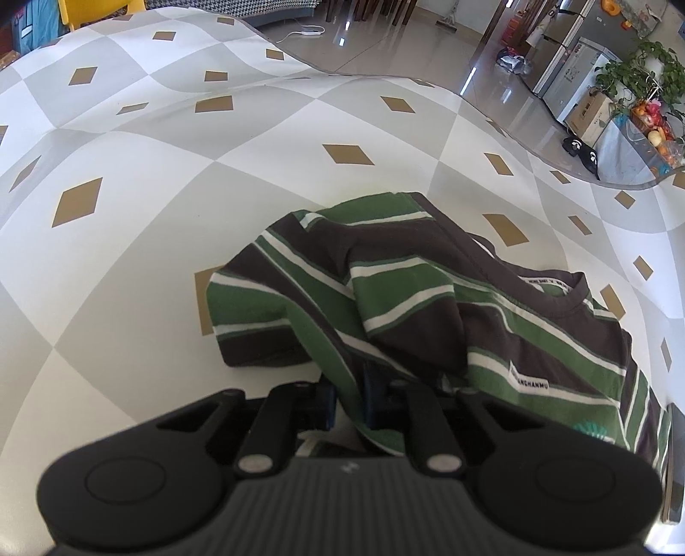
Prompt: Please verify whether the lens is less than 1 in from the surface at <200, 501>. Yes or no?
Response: no

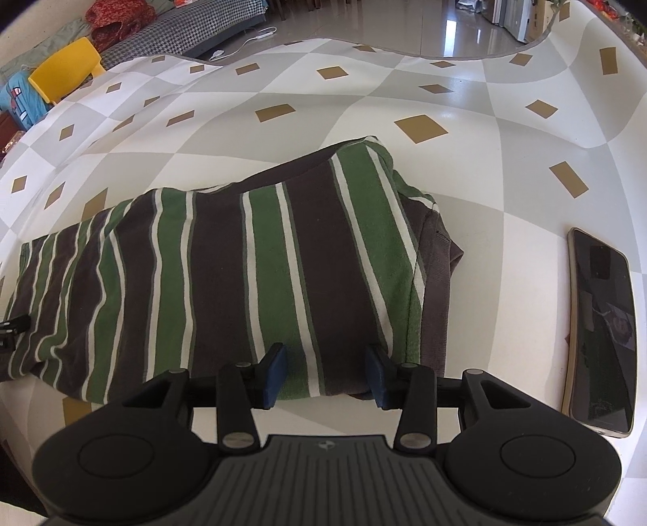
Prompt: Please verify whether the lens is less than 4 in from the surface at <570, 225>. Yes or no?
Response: no

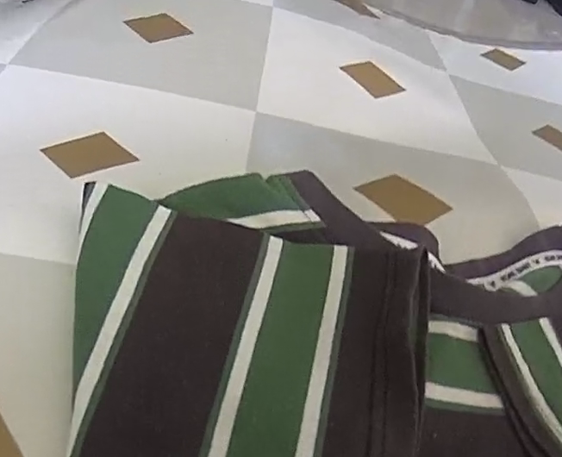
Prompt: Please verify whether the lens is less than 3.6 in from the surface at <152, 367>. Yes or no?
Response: no

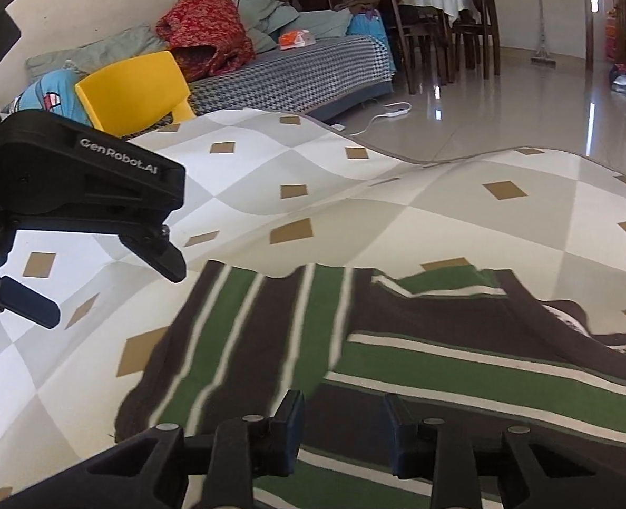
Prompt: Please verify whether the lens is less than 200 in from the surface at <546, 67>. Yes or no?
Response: yes

